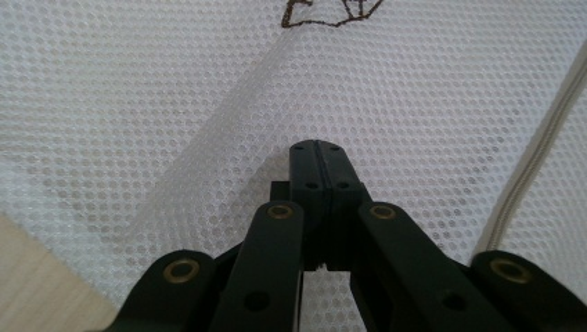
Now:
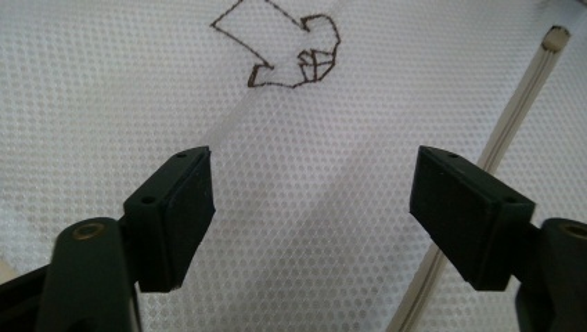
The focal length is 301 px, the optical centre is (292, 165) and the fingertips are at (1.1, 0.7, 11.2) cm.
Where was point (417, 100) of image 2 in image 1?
[478, 42]
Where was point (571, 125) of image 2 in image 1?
out of view
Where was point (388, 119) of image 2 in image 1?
[445, 65]
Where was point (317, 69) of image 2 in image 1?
[363, 5]
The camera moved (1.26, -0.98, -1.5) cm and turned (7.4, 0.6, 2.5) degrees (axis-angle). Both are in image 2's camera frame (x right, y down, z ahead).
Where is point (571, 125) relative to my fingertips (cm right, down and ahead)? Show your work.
Match in image 1: out of view, so can't triangulate
Depth by eye ≈ 16.7 cm
Right of the camera ≈ 15.7 cm
Down from the camera ≈ -2.3 cm
Offset = (right, down, depth) - fingertips = (15.7, -2.3, 16.7) - (1.1, 0.7, 11.2) = (14.6, -3.0, 5.5) cm
Between the fingers? no
